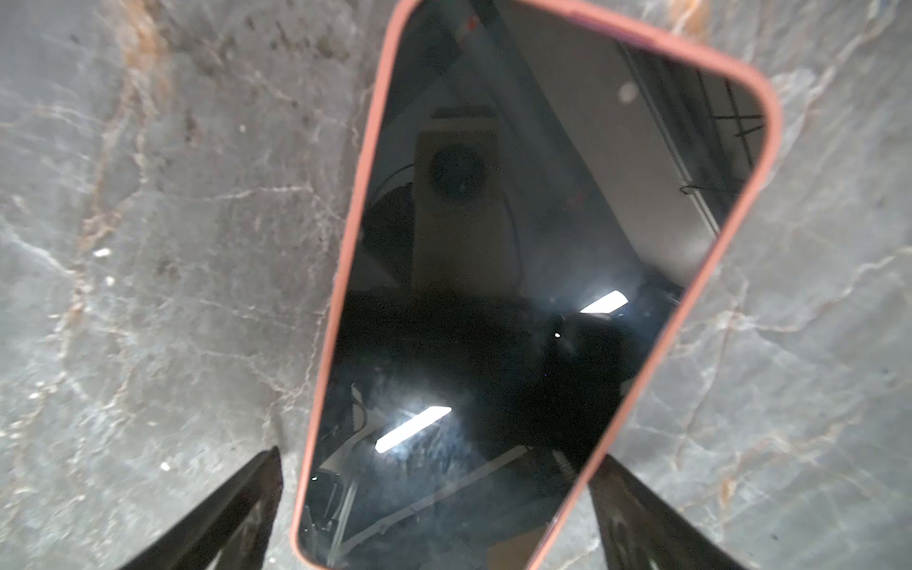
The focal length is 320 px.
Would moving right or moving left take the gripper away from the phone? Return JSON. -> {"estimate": "left"}
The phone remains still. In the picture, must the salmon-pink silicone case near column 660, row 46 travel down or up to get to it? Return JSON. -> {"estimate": "down"}
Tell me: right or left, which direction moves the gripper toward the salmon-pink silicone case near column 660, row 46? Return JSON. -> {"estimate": "right"}
